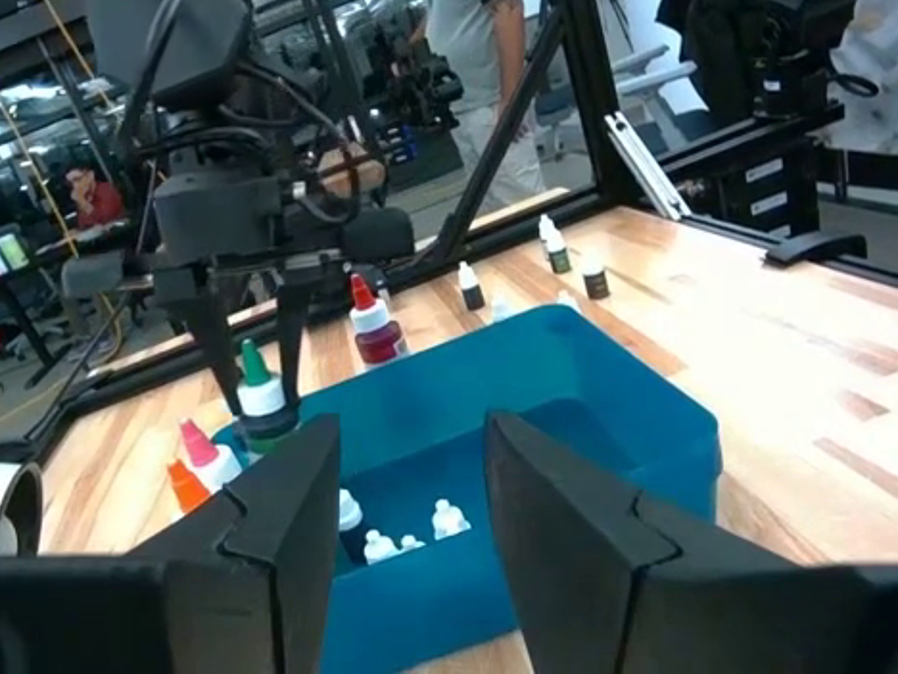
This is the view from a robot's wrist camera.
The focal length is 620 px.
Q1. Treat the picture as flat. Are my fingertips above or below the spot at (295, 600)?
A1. above

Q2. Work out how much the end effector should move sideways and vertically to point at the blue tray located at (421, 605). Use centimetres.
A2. 1.6 cm to the right, then 14.5 cm down

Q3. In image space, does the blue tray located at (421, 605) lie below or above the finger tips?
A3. below

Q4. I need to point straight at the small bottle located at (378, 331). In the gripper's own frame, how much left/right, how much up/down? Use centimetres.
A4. 0.2 cm to the right, then 9.7 cm down

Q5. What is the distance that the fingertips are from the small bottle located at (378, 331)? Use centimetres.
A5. 34.4 cm

